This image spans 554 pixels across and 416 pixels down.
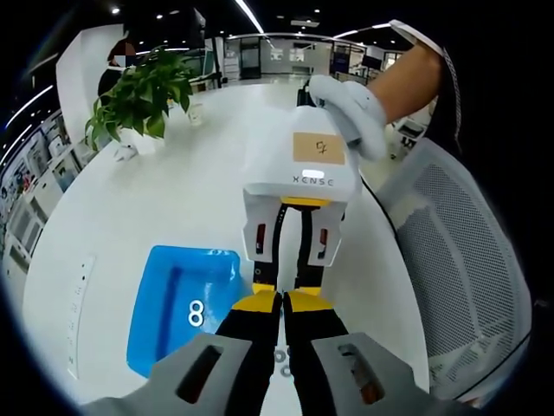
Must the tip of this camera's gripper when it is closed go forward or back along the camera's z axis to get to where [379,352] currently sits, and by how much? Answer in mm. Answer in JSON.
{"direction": "back", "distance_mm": 71}

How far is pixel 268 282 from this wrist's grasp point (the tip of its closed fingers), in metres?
0.05

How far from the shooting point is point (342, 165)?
0.272 ft

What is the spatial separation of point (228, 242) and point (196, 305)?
10.7 centimetres

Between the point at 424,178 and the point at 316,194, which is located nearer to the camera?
the point at 316,194

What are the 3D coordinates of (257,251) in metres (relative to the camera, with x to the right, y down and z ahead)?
(-0.021, 0.038, 0.161)

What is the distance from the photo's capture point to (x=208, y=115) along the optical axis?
704mm

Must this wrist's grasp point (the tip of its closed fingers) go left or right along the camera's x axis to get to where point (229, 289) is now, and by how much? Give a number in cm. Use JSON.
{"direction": "left", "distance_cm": 6.8}

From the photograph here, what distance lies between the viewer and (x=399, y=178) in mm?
293

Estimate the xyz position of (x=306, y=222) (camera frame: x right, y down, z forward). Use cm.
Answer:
(2.3, 1.1, 15.7)

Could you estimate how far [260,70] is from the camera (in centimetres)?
458.7

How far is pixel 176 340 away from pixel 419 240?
1.315ft

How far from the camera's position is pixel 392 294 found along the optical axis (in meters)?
0.20

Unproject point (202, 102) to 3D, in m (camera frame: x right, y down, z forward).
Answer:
(-0.483, -0.665, 0.929)

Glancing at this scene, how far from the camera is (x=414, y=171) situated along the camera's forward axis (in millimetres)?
266

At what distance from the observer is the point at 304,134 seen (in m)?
0.08

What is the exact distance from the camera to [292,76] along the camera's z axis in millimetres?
4624

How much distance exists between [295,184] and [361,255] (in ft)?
0.71

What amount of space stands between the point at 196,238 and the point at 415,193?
39.2 centimetres

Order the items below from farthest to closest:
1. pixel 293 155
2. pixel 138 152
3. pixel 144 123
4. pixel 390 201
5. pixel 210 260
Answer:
1. pixel 138 152
2. pixel 144 123
3. pixel 390 201
4. pixel 210 260
5. pixel 293 155

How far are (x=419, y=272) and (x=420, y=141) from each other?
0.23 meters

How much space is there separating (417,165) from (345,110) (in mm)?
276

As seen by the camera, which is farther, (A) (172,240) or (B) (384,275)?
(A) (172,240)

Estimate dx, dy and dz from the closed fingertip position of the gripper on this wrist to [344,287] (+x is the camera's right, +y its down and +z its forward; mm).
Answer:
(80, 44, 101)

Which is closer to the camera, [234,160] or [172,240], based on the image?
[172,240]

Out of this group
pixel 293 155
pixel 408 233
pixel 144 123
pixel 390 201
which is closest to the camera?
pixel 293 155

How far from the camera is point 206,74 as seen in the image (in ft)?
3.92
